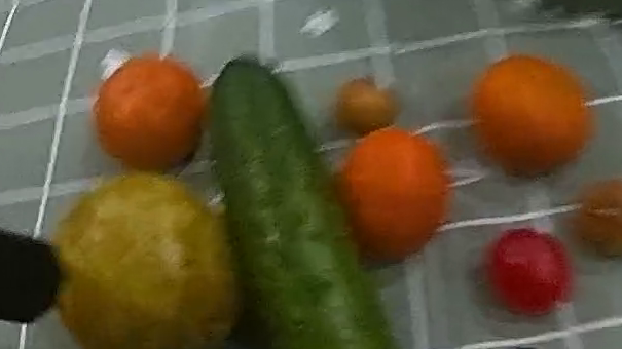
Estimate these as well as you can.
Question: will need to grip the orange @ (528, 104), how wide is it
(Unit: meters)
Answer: 0.041 m

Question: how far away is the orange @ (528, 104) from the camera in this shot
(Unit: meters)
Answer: 0.261 m

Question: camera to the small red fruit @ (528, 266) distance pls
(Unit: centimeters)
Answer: 23.8 cm

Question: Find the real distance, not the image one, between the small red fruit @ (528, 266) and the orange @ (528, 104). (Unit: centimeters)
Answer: 5.8 cm

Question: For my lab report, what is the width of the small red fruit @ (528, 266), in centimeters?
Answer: 2.7 cm

